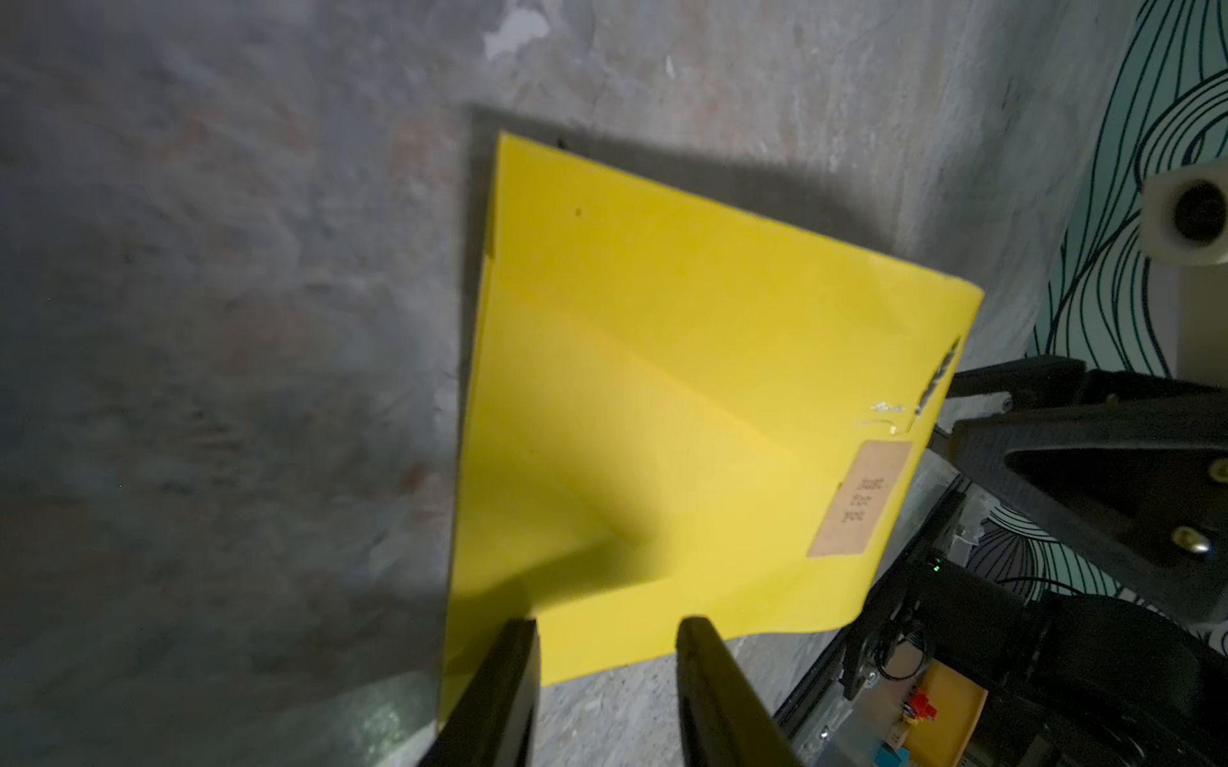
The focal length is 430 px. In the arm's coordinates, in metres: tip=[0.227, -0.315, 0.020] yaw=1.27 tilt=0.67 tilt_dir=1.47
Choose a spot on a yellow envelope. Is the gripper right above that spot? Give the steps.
Yellow envelope: at (714, 363)
Where the gripper would land: (578, 601)
Gap right in the image ≈ 0.032 m
Gap up in the image ≈ 0.053 m
Image right, in the arm's axes = (cos(yaw), sin(yaw)) = (cos(1.27), sin(1.27)) = (0.296, 0.955)
Image up, in the arm's axes = (-sin(yaw), cos(yaw)) = (-0.955, 0.296)
Move = gap right · image right + gap up · image up = 0.032 · (0.296, 0.955) + 0.053 · (-0.955, 0.296) = (-0.041, 0.046) m
Target = tip + move = (0.227, -0.315) + (-0.041, 0.046) = (0.186, -0.269) m
Length of the move = √((-0.041)² + 0.046²) = 0.062 m
Lined up (within 0.02 m)? 0.062 ≥ 0.02, so no
